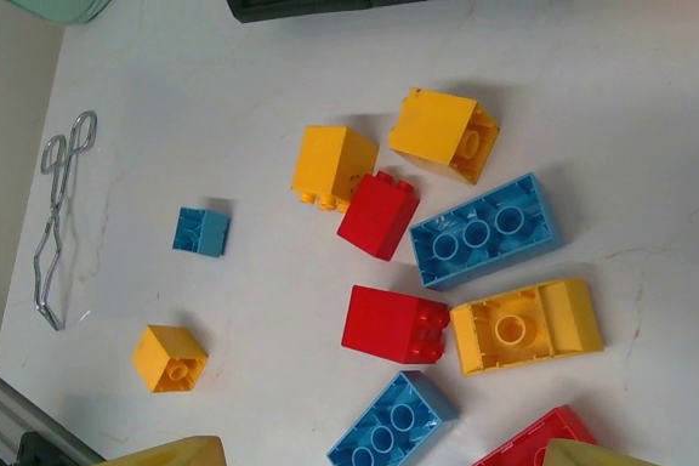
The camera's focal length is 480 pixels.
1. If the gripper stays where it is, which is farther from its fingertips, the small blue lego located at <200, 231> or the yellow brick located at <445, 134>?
the small blue lego
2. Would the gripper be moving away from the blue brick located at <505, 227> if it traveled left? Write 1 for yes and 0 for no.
1
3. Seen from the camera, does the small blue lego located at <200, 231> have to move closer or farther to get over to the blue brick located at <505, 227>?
closer
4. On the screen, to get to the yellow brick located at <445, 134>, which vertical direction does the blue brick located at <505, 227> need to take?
up
